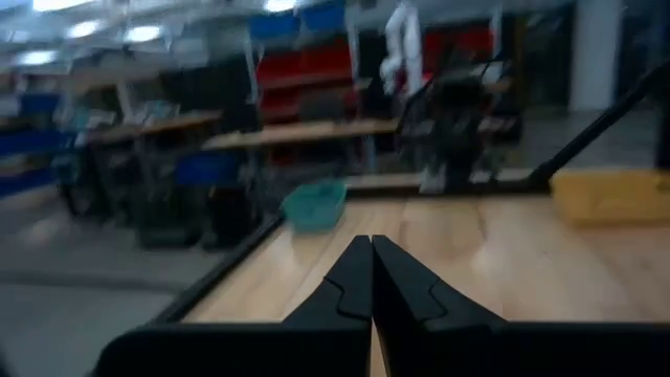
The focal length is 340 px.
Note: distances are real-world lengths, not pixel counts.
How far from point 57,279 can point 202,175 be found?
57.88 inches

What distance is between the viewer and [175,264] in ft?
8.316

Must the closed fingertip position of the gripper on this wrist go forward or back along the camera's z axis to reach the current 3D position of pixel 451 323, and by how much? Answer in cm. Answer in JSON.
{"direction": "back", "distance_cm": 5.4}

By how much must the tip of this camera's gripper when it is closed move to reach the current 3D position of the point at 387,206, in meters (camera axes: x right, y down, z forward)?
(0.099, 0.014, 0.625)

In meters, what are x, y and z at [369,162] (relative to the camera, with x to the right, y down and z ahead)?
(0.299, -0.271, 3.202)

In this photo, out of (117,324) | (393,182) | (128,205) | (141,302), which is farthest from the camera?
(128,205)

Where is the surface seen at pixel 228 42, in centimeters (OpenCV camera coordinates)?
(-133.9, -184.0, 415.7)

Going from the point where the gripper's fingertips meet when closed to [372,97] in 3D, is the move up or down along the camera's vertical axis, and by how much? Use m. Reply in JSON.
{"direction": "up", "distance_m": 0.966}

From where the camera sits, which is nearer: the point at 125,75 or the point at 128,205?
the point at 128,205

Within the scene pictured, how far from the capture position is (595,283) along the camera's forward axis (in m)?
0.396

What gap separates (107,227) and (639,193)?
4270 millimetres

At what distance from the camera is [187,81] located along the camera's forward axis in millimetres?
4358

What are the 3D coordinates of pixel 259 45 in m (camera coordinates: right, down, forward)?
(-0.851, -1.590, 3.674)

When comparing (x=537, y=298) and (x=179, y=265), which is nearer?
(x=537, y=298)

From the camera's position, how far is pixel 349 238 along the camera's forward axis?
0.608 metres

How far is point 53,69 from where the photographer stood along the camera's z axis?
173.41 inches

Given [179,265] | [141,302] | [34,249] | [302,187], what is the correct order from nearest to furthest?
1. [302,187]
2. [141,302]
3. [179,265]
4. [34,249]

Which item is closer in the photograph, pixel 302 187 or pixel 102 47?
pixel 302 187

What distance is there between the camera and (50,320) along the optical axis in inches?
79.13

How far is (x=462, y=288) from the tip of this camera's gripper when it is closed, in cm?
36.1

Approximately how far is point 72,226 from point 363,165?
3318 mm

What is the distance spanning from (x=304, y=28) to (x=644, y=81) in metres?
3.463

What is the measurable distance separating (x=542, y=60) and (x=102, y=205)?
567.3 centimetres

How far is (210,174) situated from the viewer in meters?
3.531

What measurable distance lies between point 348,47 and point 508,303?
11.657ft

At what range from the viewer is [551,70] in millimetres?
4544

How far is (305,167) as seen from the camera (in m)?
3.646
